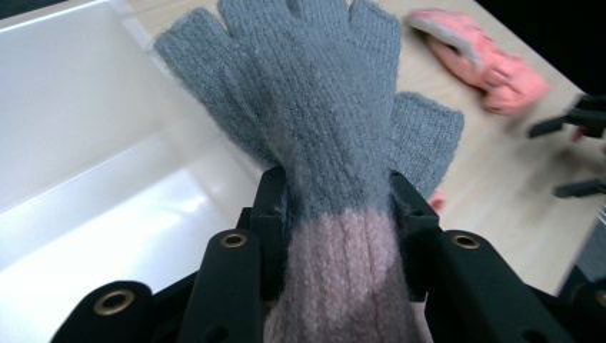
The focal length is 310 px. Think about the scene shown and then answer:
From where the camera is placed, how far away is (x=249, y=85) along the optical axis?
97 millimetres

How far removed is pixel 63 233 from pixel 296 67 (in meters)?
0.269

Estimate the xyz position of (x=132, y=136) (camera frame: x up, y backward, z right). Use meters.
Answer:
(0.033, -0.286, -0.158)

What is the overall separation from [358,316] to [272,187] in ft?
0.131

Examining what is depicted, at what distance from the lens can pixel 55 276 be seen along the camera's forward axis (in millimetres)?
245

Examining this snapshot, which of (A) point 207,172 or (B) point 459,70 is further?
(B) point 459,70

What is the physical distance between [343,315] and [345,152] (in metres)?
0.042

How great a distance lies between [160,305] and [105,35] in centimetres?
20.3

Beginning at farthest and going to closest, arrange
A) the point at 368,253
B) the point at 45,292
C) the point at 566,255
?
the point at 566,255 → the point at 45,292 → the point at 368,253

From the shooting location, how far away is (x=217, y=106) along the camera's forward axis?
0.096 m

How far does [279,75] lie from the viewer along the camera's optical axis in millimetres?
97

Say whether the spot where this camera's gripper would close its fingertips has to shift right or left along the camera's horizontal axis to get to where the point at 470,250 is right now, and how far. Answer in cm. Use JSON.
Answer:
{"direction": "right", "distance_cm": 2.7}

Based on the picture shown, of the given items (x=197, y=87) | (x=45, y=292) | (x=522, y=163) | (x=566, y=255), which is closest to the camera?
(x=197, y=87)

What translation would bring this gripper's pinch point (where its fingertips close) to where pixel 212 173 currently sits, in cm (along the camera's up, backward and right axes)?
(0.6, -19.1, -9.9)

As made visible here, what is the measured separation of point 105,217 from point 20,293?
0.249ft

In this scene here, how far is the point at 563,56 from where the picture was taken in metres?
0.551

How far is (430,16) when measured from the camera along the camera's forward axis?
42.7 cm

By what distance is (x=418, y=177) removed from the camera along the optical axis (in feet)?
0.346

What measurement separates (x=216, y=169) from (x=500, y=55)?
0.404m

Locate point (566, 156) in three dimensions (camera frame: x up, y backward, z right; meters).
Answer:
(0.021, -0.421, 0.360)

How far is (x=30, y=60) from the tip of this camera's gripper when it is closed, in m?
0.199

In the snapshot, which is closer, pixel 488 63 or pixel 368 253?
pixel 368 253

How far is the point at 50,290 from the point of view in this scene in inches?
9.48

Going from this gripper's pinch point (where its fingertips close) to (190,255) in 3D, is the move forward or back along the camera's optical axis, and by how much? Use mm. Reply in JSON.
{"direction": "forward", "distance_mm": 157}

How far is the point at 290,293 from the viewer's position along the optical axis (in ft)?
0.236

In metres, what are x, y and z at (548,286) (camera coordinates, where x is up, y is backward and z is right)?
(-0.124, -0.331, 0.264)

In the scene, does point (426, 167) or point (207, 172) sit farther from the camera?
point (207, 172)
